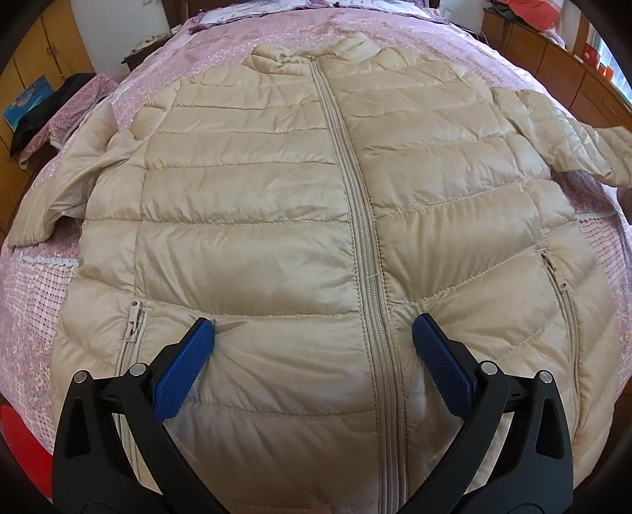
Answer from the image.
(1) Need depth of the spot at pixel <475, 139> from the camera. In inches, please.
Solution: Roughly 5.6 inches from the viewpoint.
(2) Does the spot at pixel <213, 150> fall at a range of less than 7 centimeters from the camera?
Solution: no
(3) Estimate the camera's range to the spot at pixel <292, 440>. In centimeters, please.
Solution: That's 7.1 centimeters.
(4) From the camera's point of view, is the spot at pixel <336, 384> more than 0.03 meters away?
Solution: yes
